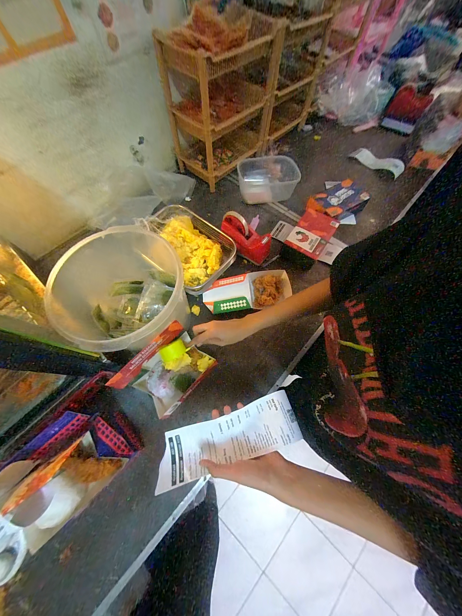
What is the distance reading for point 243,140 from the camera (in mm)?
774

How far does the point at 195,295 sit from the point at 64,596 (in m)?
0.644

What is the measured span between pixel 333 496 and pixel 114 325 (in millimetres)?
532

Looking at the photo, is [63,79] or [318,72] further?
[318,72]

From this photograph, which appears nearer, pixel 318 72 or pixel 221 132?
pixel 221 132

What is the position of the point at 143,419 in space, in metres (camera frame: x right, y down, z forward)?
(-0.208, 0.265, 0.488)

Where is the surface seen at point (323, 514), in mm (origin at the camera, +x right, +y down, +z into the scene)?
(121, 271, 270)

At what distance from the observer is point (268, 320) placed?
17.48 inches

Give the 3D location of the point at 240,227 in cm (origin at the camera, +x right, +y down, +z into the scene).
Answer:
(2.7, -23.2, 59.2)

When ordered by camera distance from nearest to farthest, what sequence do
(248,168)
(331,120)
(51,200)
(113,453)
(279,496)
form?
(279,496), (113,453), (51,200), (248,168), (331,120)

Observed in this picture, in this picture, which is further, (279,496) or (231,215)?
(231,215)

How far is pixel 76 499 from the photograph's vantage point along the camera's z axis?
14.72 inches

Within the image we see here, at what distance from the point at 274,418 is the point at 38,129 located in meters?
0.809

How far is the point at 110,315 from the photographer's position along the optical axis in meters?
0.536

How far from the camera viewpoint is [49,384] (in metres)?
0.399

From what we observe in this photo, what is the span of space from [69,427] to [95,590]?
0.994 feet

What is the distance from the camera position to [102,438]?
0.411 meters

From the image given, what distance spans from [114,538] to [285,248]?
0.791 meters

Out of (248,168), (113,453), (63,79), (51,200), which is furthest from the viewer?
(248,168)

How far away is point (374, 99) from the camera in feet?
2.894

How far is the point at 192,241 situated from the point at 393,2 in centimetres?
133.1

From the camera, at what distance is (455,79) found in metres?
1.030

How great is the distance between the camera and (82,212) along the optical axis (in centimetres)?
64.0
